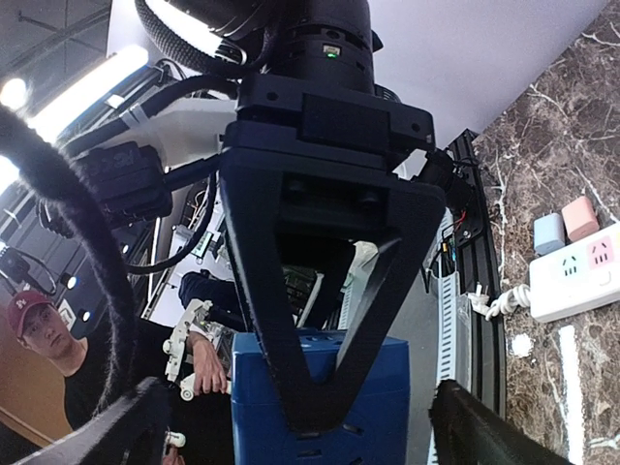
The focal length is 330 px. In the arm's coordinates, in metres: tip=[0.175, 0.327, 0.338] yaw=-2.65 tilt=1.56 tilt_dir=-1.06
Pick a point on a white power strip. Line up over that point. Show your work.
White power strip: at (573, 280)
Going straight down, the gripper lands at: (302, 402)
Gap right in the picture ≈ 0.075 m
Gap up in the picture ≈ 0.167 m
Picture right, in the arm's axes = (cos(yaw), sin(yaw)) = (cos(-2.65), sin(-2.65)) = (-0.882, -0.472)
Picture up, in the arm's axes = (-sin(yaw), cos(yaw)) = (0.472, -0.882)
Move = gap right × picture right + gap up × picture up = 0.075 × (-0.882, -0.472) + 0.167 × (0.472, -0.882) = (0.013, -0.183) m
Target = tip + move = (0.175, 0.327) + (0.013, -0.183) = (0.188, 0.144) m
Distance to move = √(0.013² + (-0.183)²) = 0.183 m
Lined up to begin with (within 0.02 m)? 0.183 ≥ 0.02, so no
